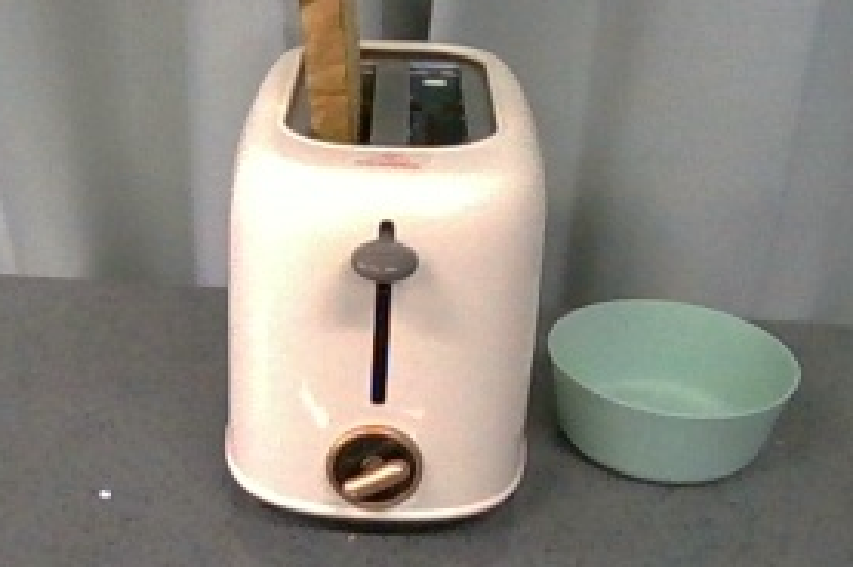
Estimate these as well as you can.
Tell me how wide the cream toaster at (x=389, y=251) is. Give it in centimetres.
12.4 centimetres
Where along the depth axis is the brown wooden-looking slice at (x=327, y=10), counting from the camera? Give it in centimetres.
50.6 centimetres
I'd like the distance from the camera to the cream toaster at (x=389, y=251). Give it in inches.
17.8 inches
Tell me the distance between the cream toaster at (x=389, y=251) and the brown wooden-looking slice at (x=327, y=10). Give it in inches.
4.9 inches
